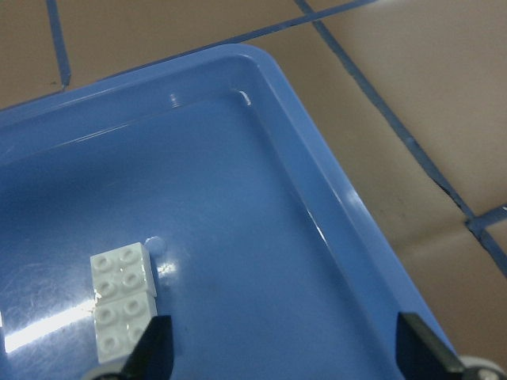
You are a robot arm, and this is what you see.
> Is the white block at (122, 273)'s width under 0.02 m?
No
